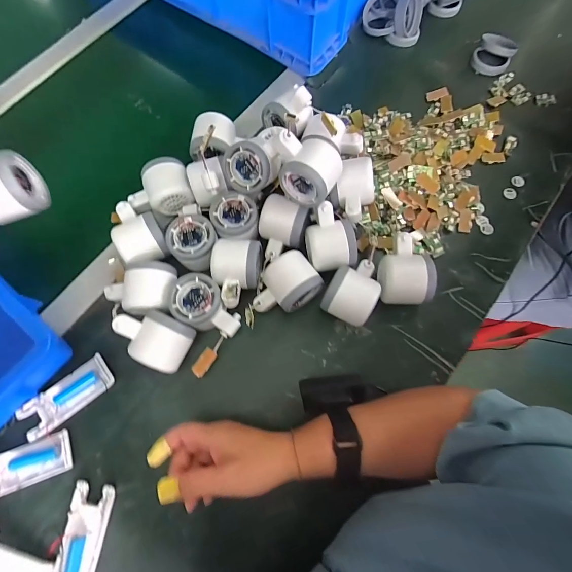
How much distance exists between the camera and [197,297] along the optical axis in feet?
1.196

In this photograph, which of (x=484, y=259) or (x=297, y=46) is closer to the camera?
(x=484, y=259)

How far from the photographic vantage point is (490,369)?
120.9 centimetres

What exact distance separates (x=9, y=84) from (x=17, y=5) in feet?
1.326

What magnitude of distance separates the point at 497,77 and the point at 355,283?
17.29 inches

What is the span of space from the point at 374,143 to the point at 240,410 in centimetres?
40.0

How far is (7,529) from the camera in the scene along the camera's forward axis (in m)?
0.339

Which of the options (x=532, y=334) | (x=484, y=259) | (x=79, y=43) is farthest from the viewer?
(x=532, y=334)

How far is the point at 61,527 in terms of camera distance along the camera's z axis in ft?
1.101

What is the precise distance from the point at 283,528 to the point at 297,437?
0.461 ft

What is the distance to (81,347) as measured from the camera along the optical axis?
0.390 metres

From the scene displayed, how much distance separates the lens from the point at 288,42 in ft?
1.579

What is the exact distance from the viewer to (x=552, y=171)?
1.475ft

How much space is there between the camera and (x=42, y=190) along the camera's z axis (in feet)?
1.124

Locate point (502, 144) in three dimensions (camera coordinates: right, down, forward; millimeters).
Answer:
(320, -209, 470)

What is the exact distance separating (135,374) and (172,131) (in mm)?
362

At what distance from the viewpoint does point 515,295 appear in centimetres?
56.7

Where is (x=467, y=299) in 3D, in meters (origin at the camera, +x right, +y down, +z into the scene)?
(0.231, 0.017, 0.406)

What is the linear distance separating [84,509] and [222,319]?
0.245m

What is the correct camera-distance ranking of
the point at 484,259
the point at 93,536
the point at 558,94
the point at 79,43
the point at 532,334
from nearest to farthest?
the point at 93,536 → the point at 484,259 → the point at 558,94 → the point at 79,43 → the point at 532,334

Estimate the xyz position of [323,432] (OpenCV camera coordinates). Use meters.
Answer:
(0.036, 0.142, 0.309)

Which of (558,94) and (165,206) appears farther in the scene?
(558,94)

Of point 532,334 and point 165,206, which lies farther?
point 532,334
